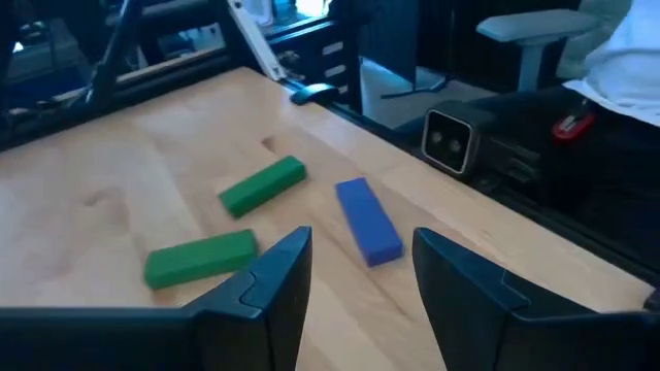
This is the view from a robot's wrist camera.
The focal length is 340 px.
- Can you measure the spot at pixel (258, 210) to the spot at pixel (348, 254), in meters? Round it.
- roughly 0.09 meters
- Can you measure the spot at pixel (343, 23) to the spot at pixel (427, 153), in meters? Round it.
- roughly 0.42 meters
- Can you measure the spot at pixel (106, 221) to the spot at pixel (227, 33), in meters? Round it.
- roughly 0.37 meters
- What is the depth value of the spot at pixel (343, 23), in meters? Round it.
- I'd estimate 0.60 meters.
- What depth would a depth sensor at the camera report for the spot at pixel (106, 221), in meters? Round it.
- It's roughly 0.29 meters from the lens.
- Measure how much further back the spot at pixel (227, 33) is relative to the spot at pixel (258, 210). Answer in meters. Round it.
- By about 0.26 meters.
- From where this photo was taken, how far away is the spot at pixel (427, 153), in meters? Round it.
- I'd estimate 0.28 meters.
- The spot at pixel (348, 254) is how far from the camera, in meters? Round it.
- The depth is 0.23 meters.
